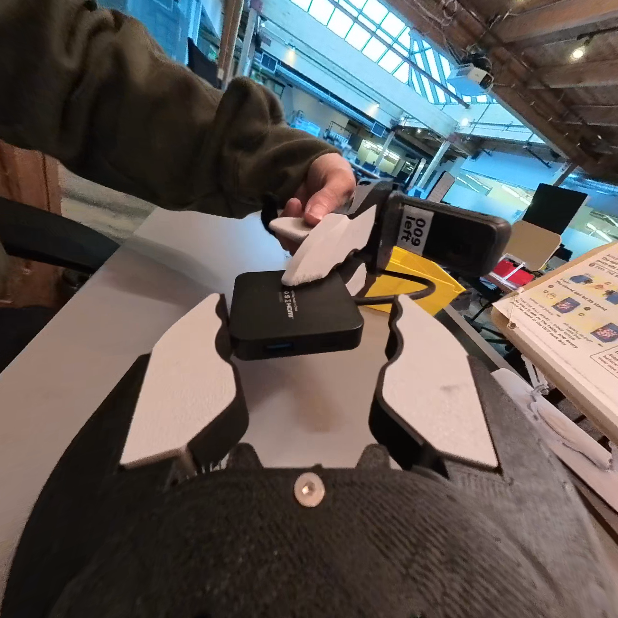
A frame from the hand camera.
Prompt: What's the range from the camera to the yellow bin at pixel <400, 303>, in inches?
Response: Close to 4.5 in.

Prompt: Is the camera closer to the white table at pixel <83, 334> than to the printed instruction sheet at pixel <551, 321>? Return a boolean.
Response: True

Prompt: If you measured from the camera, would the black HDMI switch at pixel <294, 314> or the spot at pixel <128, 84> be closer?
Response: Closer: the black HDMI switch at pixel <294, 314>

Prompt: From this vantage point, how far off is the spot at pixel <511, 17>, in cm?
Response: Close to 370.3 cm.

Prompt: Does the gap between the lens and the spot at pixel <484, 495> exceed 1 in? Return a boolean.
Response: True

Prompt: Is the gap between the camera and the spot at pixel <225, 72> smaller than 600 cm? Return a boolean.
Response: True

